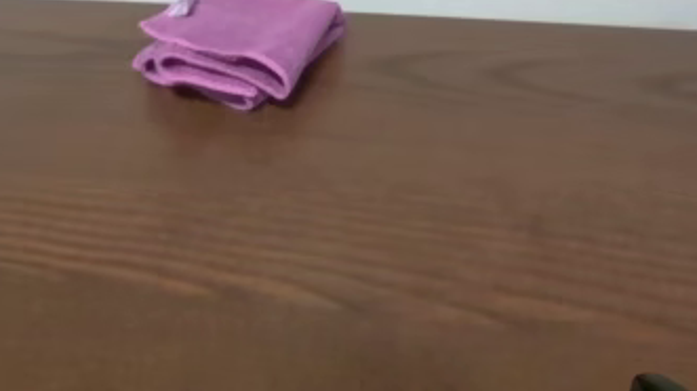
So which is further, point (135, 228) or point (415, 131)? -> point (415, 131)
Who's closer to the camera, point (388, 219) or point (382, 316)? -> point (382, 316)
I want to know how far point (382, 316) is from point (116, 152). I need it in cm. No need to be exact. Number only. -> 21
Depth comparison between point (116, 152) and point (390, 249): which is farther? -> point (116, 152)
